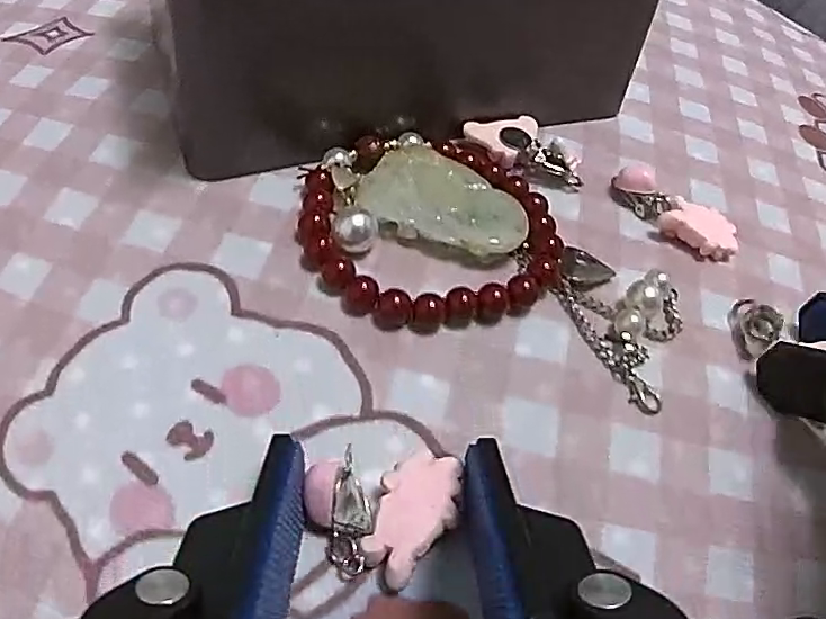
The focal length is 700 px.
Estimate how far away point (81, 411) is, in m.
0.130
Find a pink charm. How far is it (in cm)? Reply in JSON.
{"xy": [421, 489], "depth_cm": 12.5}
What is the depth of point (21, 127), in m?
0.184
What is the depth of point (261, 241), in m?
0.166
